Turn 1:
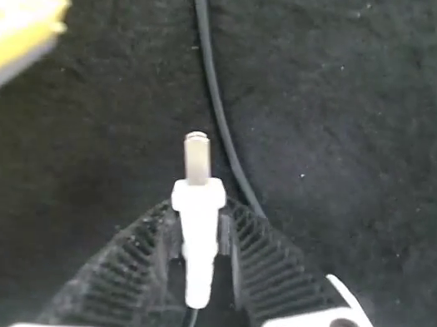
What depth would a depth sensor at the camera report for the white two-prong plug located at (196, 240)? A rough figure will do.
11 centimetres
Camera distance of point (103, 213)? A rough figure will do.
12 centimetres
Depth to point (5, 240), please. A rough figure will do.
12 centimetres
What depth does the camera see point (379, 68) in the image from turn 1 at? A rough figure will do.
12 centimetres
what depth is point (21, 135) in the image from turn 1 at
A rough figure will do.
12 centimetres
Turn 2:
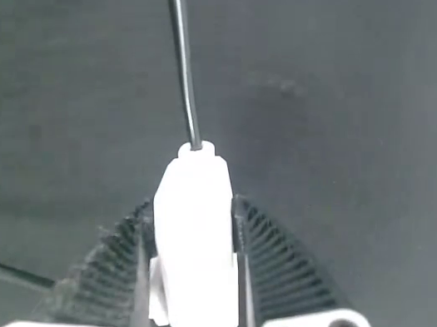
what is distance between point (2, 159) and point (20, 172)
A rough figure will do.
1 centimetre
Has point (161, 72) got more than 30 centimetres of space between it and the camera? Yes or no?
no
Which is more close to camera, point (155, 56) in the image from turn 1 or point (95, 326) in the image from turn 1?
point (95, 326) in the image from turn 1
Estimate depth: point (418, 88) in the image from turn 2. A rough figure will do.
23 centimetres
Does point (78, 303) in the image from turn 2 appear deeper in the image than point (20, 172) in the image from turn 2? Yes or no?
no
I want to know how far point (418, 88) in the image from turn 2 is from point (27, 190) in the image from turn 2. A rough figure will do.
23 centimetres
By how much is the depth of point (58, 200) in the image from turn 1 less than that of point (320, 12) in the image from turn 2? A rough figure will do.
8 centimetres
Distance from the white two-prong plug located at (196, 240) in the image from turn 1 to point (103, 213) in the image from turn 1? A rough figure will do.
3 centimetres
